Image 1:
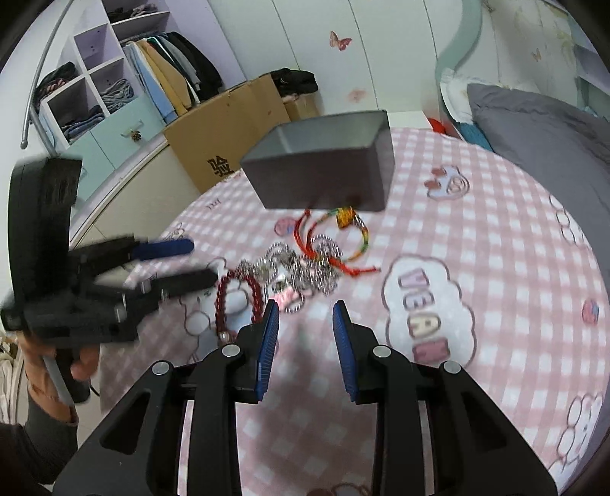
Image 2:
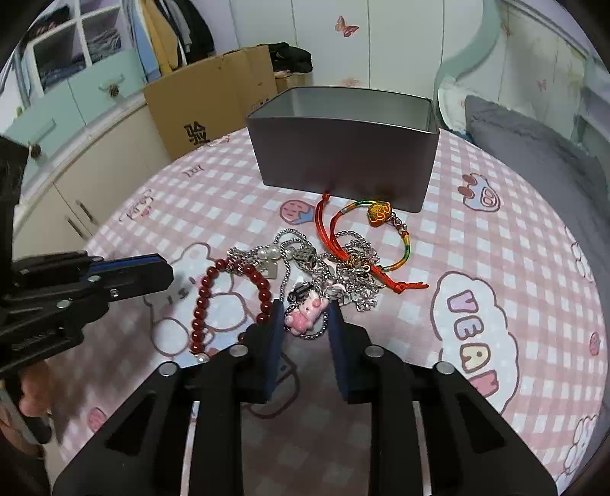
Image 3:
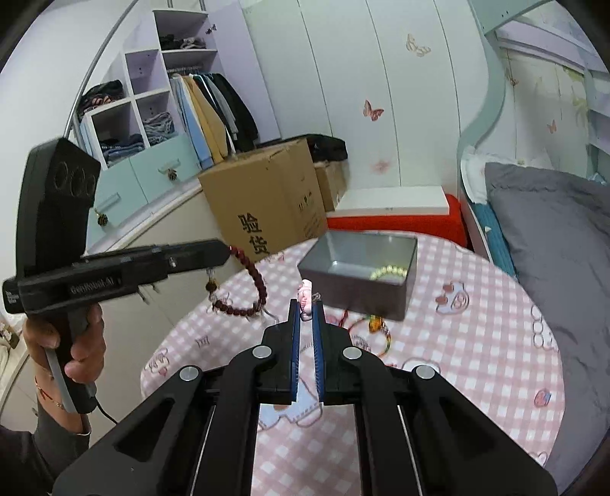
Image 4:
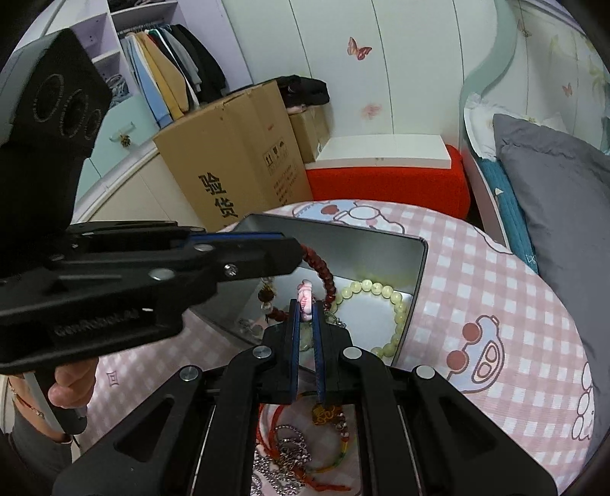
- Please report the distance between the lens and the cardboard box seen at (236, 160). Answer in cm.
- 70.0 cm.
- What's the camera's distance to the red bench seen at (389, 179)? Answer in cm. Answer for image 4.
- 94.4 cm.
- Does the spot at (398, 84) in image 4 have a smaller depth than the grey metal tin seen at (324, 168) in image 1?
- No.
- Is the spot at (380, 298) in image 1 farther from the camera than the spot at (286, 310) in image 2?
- Yes.
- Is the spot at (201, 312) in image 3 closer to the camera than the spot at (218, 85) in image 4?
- Yes.
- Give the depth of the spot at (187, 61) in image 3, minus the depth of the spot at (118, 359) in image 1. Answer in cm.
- 81.7 cm.
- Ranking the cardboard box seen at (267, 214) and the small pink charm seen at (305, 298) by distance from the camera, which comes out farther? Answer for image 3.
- The cardboard box.
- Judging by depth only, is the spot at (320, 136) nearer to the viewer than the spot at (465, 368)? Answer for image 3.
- No.
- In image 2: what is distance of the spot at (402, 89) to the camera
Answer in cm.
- 100.0 cm.
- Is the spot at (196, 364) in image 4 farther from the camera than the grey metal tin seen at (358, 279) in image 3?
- No.
